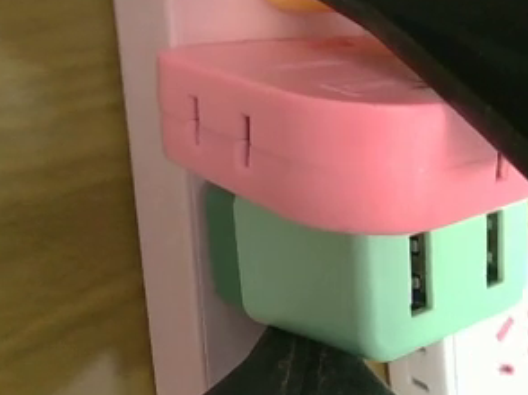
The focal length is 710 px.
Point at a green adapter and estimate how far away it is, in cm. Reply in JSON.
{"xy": [374, 295], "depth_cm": 10.2}
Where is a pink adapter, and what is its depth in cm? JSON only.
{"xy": [322, 131], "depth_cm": 9.0}
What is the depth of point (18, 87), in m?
0.132
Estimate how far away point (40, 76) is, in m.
0.134
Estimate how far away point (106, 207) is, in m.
0.149
